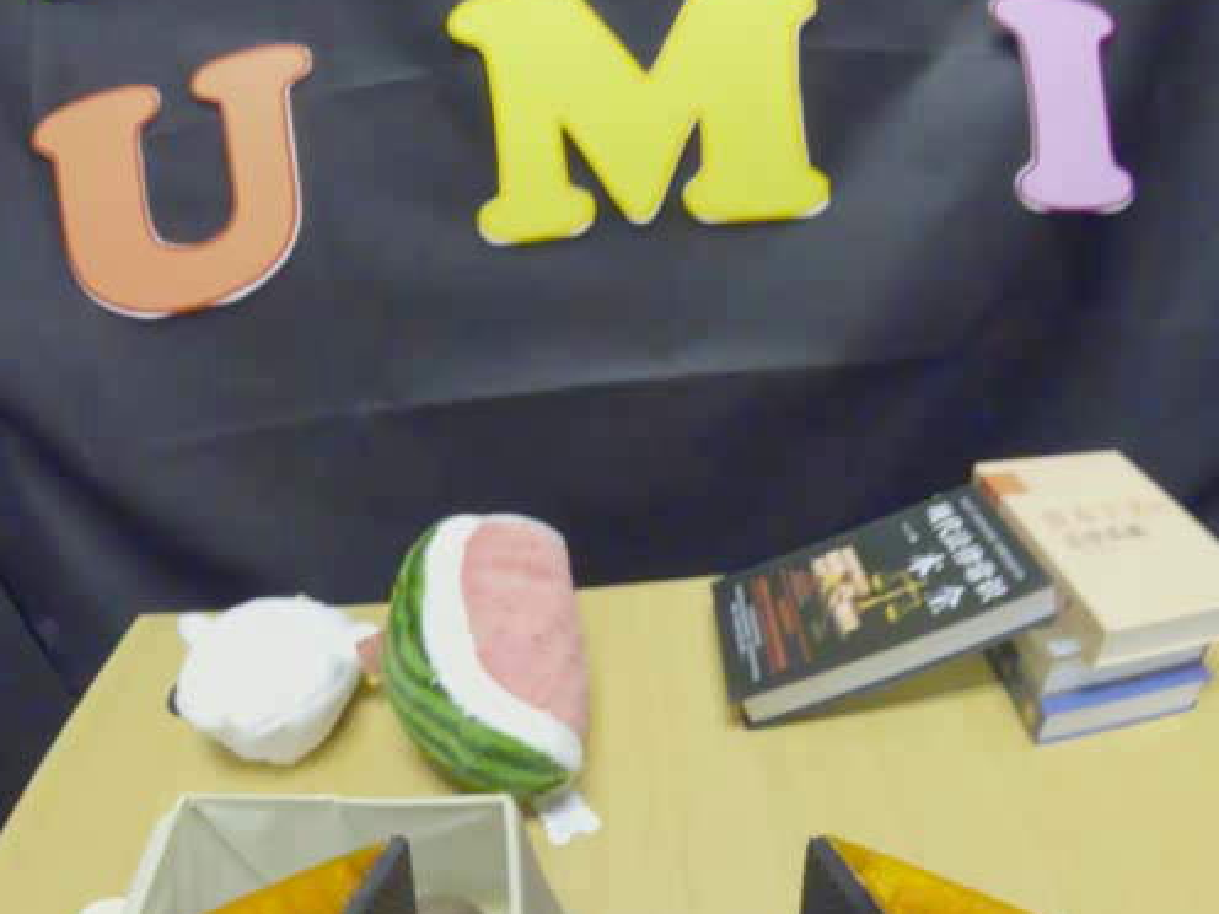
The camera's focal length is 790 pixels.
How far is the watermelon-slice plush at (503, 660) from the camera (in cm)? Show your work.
Actual size ≈ 14.5 cm
Edges: (384, 660), (583, 660)
Apparent size = 583 - 384 = 199 px
Distance from the camera = focal length · actual size / apparent size = 790 · 14.5 / 199 = 57.6 cm
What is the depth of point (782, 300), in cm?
80.0
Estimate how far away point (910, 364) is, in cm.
84.3
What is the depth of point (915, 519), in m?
0.686
